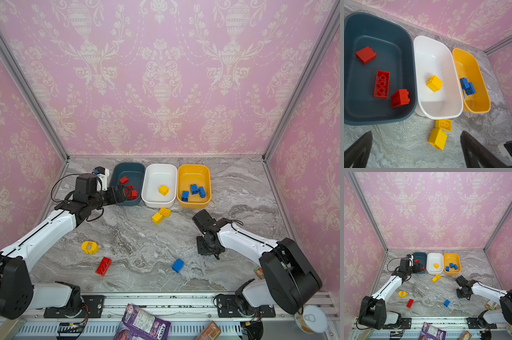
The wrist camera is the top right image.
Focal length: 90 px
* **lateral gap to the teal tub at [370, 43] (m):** 0.133 to the left
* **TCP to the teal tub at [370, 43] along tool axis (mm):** 238
